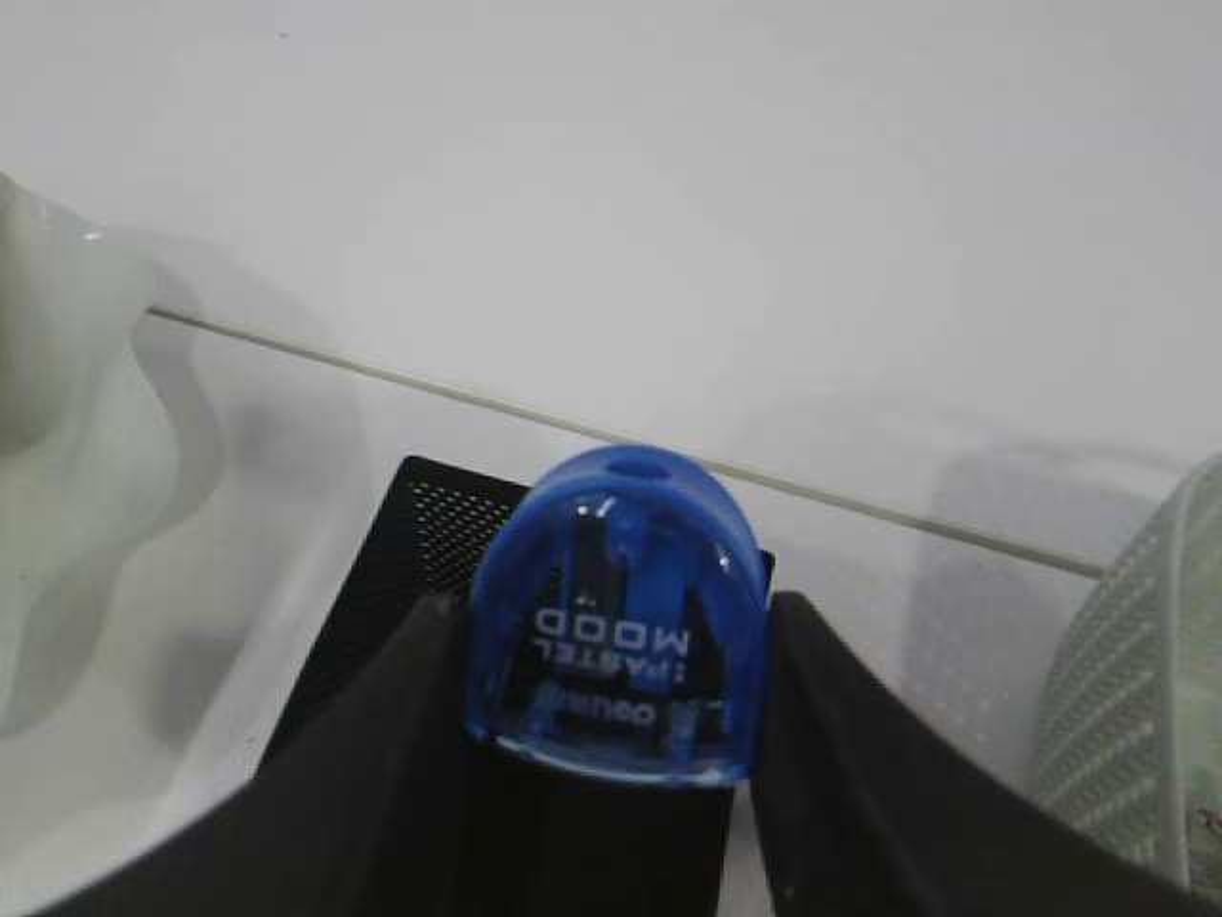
Input: Teleop here, how wide is the blue sharpener so I can set the jaws in mm?
Output: 35
Input: please estimate depth for the blue sharpener
Use mm.
Output: 108
